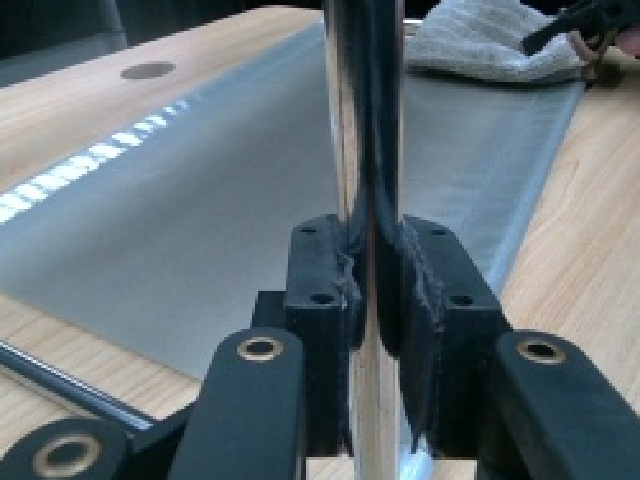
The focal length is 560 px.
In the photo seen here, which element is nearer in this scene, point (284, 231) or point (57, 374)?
point (57, 374)

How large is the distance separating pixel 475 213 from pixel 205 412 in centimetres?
24.1

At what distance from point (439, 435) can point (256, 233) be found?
204 millimetres

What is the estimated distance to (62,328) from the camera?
228mm

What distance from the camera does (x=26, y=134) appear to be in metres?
0.406

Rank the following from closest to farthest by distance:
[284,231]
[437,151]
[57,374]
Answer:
[57,374] < [284,231] < [437,151]

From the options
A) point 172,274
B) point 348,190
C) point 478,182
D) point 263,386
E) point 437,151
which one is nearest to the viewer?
point 263,386

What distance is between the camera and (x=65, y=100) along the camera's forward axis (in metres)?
0.460

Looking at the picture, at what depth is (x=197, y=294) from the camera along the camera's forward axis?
0.788ft

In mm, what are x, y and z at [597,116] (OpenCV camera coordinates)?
(185, -83, 369)

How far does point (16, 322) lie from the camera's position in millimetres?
232

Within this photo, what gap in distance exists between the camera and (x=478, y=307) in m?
0.076

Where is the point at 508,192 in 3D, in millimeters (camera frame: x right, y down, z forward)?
(100, -25, 296)

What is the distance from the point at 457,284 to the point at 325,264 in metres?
0.021

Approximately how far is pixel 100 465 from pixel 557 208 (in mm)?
270

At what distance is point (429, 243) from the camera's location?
0.096 meters

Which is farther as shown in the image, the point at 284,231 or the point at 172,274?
the point at 284,231

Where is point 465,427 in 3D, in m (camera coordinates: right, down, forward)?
(0.021, 0.027, 0.080)

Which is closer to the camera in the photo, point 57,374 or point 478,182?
point 57,374

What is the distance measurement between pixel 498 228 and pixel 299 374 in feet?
0.724

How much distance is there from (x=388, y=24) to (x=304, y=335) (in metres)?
0.044

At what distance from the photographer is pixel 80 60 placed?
1.623m

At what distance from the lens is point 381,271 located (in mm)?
91
